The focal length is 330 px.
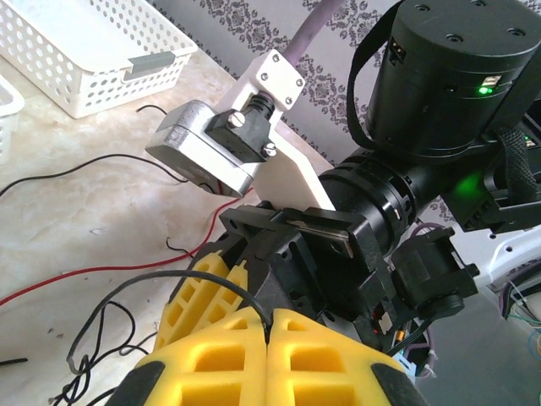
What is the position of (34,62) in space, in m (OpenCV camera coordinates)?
(-0.265, -0.165, 0.378)

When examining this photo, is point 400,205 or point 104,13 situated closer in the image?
point 400,205

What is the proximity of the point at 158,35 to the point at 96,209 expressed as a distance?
319 mm

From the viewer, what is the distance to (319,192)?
151 mm

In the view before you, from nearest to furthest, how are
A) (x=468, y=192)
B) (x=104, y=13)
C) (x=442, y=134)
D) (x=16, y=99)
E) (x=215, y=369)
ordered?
1. (x=215, y=369)
2. (x=442, y=134)
3. (x=468, y=192)
4. (x=16, y=99)
5. (x=104, y=13)

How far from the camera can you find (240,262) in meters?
0.144

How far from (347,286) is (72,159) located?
352 millimetres

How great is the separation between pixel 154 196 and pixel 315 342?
35.5cm

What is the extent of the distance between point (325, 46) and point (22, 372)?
2.148 ft

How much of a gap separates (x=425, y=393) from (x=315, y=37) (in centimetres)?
61.6

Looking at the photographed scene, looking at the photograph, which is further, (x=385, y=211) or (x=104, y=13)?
(x=104, y=13)

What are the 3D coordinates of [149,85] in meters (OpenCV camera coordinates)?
(-0.166, -0.173, 0.474)

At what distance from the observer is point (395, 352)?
0.408 meters

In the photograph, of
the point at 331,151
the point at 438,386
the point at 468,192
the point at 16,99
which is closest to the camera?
the point at 468,192

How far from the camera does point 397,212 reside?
0.570 ft

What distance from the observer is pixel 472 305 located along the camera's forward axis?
59.7 cm

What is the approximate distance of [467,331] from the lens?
0.544 meters

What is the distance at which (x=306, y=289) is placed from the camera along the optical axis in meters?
0.148

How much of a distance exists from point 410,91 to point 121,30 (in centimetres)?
55.2

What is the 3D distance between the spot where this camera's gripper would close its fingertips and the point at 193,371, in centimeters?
3.3

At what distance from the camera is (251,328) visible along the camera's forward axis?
0.259 ft

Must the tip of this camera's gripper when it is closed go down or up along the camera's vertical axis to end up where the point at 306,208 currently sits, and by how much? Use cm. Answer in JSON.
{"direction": "up", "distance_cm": 3.3}

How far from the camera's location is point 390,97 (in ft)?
0.503

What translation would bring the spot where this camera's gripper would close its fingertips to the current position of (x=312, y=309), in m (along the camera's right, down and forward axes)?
(0.020, 0.011, 0.052)

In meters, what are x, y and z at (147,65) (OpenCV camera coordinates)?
(-0.147, -0.176, 0.415)

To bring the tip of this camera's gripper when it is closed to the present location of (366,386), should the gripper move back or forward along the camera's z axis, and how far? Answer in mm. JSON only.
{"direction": "back", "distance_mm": 37}
